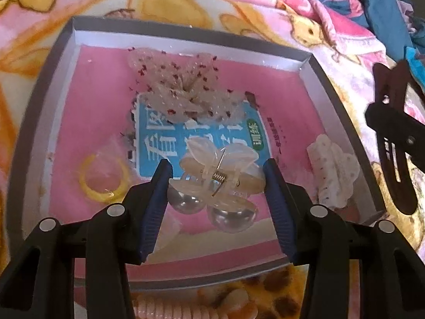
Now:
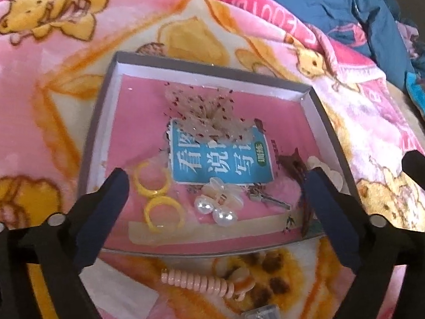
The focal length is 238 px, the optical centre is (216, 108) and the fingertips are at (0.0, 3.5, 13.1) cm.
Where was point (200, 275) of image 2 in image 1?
[181, 306]
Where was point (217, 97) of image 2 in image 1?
[197, 65]
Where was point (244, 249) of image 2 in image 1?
[239, 267]
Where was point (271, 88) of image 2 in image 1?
[264, 55]
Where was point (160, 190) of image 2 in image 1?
[116, 191]
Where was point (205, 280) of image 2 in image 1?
[189, 312]
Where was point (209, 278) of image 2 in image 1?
[193, 309]
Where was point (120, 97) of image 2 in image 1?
[76, 71]
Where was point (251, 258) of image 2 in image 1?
[250, 276]
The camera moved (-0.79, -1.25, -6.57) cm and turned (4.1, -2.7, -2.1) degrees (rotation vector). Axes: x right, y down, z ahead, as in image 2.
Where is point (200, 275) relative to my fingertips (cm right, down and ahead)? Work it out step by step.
Same point in image 1: (181, 306)
Lens distortion: too large to triangulate
Depth ≈ 16.7 cm
Right of the camera ≈ -1.4 cm
Down from the camera ≈ 14.3 cm
Offset = (right, down, depth) − fingertips = (-1.4, 14.3, 16.7) − (0.0, 3.5, 13.1) = (-1.4, 10.8, 3.6) cm
Is that point where the fingertips would close? no
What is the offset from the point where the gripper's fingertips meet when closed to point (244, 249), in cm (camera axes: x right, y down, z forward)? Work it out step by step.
Same point in image 1: (239, 267)
Lens distortion: significant, but it mostly cancels in the depth
Corrected for the turn = (239, 267) rotated by (-4.1, 2.7, 2.1) degrees = (245, 295)
Parallax in y = 295 − 249 = 46 px
Pixels from centre = 295 − 108 = 187 px
Depth = (focal length × move down − pixels from centre × move ahead) / parallax = (238 × (-1.25) − 187 × (-6.57)) / 46 = (-297.5 − (-1228.59)) / 46 = 931.09 / 46 = 20.2 cm
Right of the camera ≈ 2.8 cm
Down from the camera ≈ 13.6 cm
Offset = (right, down, depth) − fingertips = (2.8, 13.6, 20.2) − (0.0, 3.5, 13.1) = (2.8, 10.1, 7.1) cm
Is that point where the fingertips would close? no
